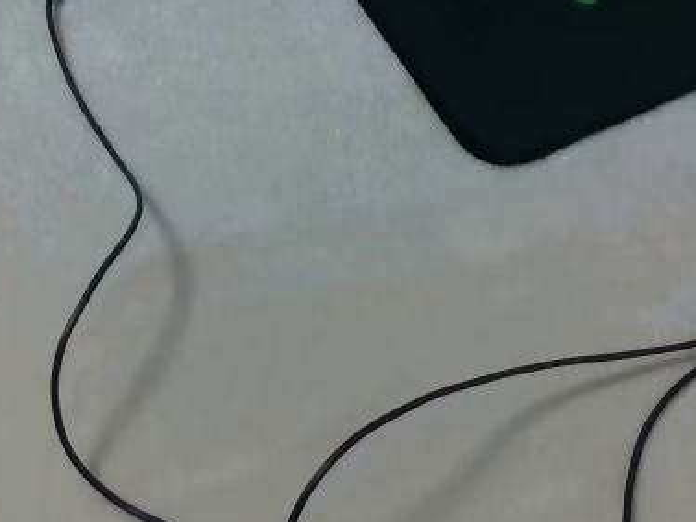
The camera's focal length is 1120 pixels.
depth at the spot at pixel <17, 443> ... 35.8 cm
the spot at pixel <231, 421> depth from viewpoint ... 36.3 cm
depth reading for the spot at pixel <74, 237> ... 40.0 cm
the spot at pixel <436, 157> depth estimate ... 42.2 cm
